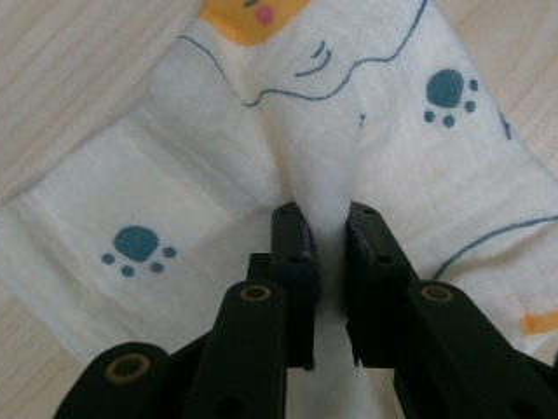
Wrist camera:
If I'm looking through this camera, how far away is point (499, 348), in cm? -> 5.7 centimeters
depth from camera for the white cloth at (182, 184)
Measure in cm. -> 8.4 centimeters
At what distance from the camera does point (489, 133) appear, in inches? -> 3.3 inches
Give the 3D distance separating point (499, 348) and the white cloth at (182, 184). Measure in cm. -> 6.7 centimeters
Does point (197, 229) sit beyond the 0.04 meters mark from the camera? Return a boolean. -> true
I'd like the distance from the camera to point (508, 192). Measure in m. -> 0.084 meters
